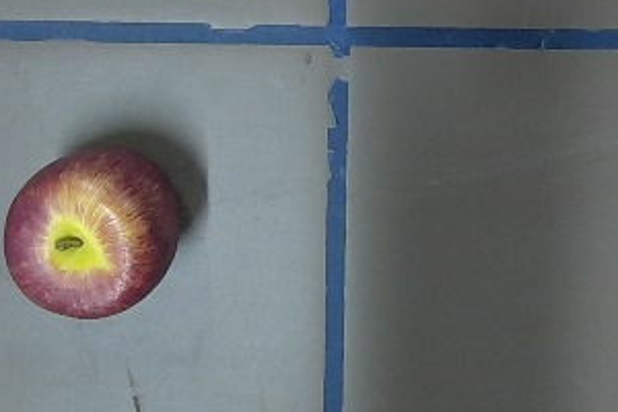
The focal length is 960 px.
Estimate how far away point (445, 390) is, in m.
0.500
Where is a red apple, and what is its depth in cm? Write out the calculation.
Pixel: (93, 227)
Opposite edges: (5, 232), (178, 232)
Apparent size = 178 - 5 = 173 px
Physical size ≈ 7.6 cm
Distance = focal length × physical size / apparent size = 960 × 7.6 / 173 = 42.2 cm
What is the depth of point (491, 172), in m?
0.483
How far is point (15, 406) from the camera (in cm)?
49.8
